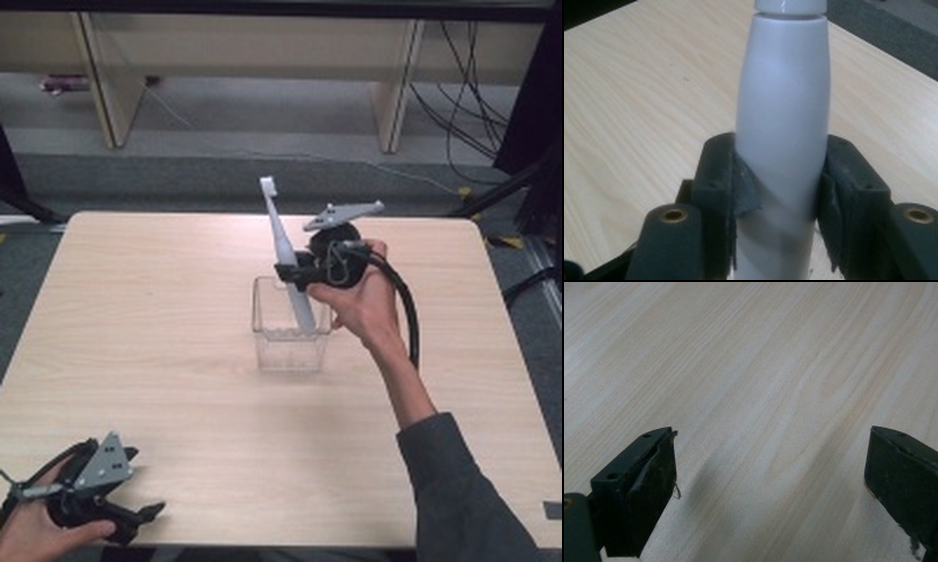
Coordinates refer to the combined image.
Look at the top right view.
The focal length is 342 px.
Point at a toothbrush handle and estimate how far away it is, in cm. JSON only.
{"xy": [783, 155], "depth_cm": 8.4}
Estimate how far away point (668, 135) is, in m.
0.336
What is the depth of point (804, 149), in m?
0.084
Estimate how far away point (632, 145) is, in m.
0.330
